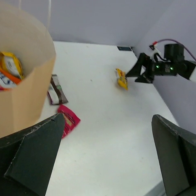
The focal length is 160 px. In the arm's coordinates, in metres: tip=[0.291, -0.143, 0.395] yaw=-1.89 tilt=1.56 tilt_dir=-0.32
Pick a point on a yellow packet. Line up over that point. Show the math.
Yellow packet: pixel (10, 67)
Spot straight below the gripper: (36, 185)
Offset right in the image ≈ -0.144 m
Offset up in the image ≈ 0.199 m
Image right, in the arm's axes = (cos(yaw), sin(yaw)) = (cos(-1.89), sin(-1.89)) = (-0.314, -0.949)
Image up, in the arm's axes = (-sin(yaw), cos(yaw)) = (0.949, -0.314)
Move = offset right × image right + offset up × image up = -0.144 × (-0.314, -0.949) + 0.199 × (0.949, -0.314) = (0.234, 0.074) m
Goal = tip + move = (0.291, -0.143) + (0.234, 0.074) = (0.525, -0.069) m
Distance to move = √(0.234² + 0.074²) = 0.245 m
Lined up already (within 0.02 m)? 0.245 ≥ 0.02, so no
